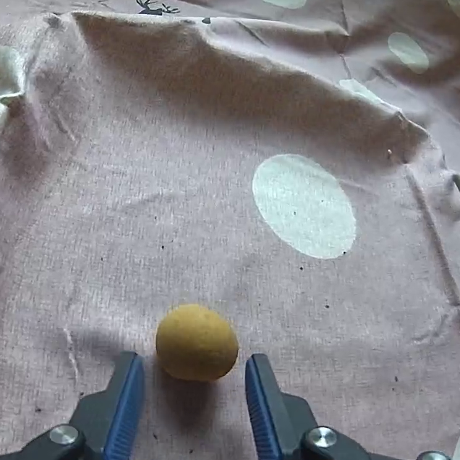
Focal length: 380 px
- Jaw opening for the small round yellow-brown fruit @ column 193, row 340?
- around 26mm
